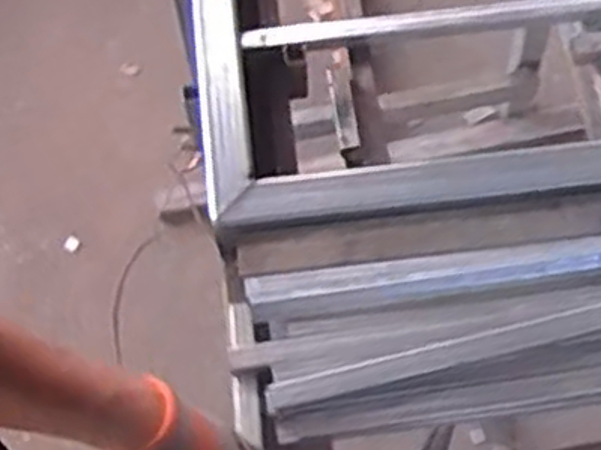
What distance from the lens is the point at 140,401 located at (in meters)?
0.621

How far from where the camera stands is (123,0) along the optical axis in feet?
6.892

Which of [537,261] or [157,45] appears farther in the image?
[157,45]

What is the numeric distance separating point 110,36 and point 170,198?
1.443 feet

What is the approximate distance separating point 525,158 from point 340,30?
21.9 centimetres

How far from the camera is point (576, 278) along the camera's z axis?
845 mm

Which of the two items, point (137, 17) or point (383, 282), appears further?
point (137, 17)

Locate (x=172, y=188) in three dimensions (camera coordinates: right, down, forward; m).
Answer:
(-0.236, -0.068, 1.841)

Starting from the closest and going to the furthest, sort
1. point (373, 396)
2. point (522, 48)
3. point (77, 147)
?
point (373, 396), point (522, 48), point (77, 147)

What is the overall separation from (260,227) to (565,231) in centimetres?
26.1

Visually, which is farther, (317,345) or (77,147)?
(77,147)

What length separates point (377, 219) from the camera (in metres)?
0.869

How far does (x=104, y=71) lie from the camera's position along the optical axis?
205.0 cm

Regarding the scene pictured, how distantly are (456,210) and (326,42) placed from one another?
0.217 metres

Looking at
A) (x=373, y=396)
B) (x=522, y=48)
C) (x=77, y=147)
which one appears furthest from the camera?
(x=77, y=147)

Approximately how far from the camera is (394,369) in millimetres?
805

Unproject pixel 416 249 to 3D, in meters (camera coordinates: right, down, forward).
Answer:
(0.100, 0.021, 0.864)

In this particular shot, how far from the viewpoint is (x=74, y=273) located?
1.850m

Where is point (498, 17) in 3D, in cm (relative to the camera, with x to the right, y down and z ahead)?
(19.3, -20.3, 98.2)

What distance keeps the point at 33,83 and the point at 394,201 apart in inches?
54.05

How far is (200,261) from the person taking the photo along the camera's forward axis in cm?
182.8

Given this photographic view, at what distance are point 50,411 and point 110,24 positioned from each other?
1.618 meters

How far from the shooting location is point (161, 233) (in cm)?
185.7
